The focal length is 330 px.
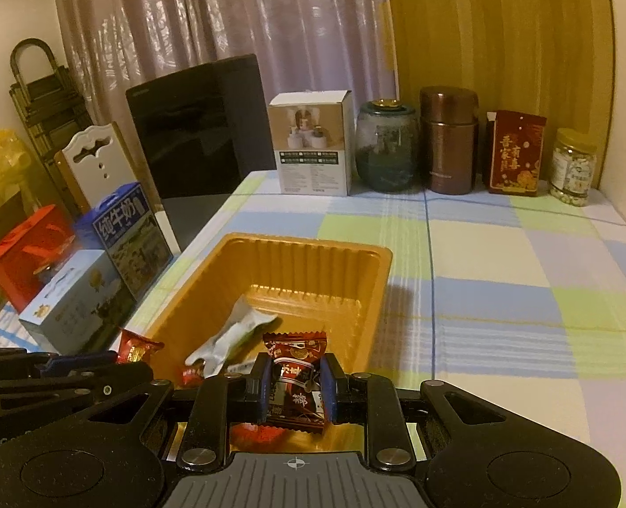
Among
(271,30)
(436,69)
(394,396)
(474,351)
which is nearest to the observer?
(394,396)

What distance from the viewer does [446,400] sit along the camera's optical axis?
2.98 inches

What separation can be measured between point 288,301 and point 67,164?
1.177 m

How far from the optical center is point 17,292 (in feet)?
2.503

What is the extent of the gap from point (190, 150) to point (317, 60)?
0.844 metres

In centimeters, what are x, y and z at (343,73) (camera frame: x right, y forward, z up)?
(14.3, 132.6, 81.0)

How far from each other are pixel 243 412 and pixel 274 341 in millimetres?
63

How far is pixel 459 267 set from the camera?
42.8 centimetres

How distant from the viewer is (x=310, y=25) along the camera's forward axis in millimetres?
1234

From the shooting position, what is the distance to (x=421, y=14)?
0.488 m

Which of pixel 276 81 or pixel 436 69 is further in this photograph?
pixel 276 81

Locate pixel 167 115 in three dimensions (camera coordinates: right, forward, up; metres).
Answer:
(-0.392, 0.797, 0.389)

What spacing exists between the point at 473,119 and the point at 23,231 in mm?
1296

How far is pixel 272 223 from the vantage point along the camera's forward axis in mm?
572

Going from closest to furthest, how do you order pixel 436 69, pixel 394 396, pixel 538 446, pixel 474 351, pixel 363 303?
pixel 538 446
pixel 394 396
pixel 474 351
pixel 363 303
pixel 436 69

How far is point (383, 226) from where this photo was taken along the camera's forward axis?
1.738ft

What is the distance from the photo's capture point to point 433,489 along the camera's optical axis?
0.145 ft

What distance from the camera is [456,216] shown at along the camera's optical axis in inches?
20.89

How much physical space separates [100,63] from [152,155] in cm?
130.7

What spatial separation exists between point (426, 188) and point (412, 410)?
0.599 metres

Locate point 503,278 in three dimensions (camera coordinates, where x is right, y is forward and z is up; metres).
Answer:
(0.258, 0.397, -0.028)

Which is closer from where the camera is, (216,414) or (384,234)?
(216,414)

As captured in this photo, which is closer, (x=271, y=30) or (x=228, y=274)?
(x=228, y=274)
